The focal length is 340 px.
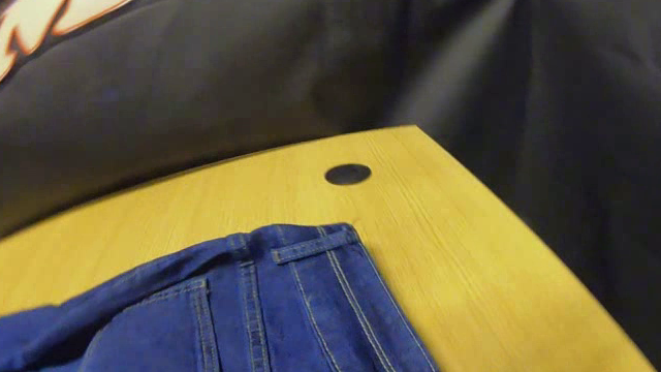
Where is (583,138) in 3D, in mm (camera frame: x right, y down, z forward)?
(404, -113, 432)

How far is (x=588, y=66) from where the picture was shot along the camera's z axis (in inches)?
15.24

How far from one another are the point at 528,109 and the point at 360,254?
50.5 centimetres

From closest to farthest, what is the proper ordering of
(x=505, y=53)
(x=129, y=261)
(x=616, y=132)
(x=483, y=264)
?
1. (x=483, y=264)
2. (x=129, y=261)
3. (x=616, y=132)
4. (x=505, y=53)

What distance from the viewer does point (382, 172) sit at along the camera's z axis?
379mm

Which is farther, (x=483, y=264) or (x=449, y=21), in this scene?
(x=449, y=21)

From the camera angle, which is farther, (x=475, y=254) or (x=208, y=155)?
(x=208, y=155)

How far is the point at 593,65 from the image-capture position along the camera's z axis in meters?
0.38

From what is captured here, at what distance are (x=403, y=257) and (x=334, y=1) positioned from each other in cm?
38.9

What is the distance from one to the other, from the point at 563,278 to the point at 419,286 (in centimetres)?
10.9

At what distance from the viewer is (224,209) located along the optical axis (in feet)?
1.19

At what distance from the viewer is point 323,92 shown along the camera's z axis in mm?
466

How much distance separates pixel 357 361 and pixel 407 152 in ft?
1.08

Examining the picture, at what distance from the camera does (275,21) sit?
394 millimetres

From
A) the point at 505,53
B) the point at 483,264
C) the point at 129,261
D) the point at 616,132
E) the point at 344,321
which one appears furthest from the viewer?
the point at 505,53

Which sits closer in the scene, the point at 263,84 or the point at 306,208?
the point at 306,208

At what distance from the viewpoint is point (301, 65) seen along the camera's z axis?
437mm

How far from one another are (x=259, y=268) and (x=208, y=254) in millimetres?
37

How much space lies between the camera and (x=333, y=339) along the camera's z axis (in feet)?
0.49

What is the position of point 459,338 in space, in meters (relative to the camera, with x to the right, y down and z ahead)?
(0.074, 0.101, 0.165)

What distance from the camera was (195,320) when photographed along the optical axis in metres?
0.17

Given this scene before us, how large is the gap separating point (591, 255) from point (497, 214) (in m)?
0.36

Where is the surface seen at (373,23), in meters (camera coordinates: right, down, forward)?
(0.045, -0.268, 0.423)
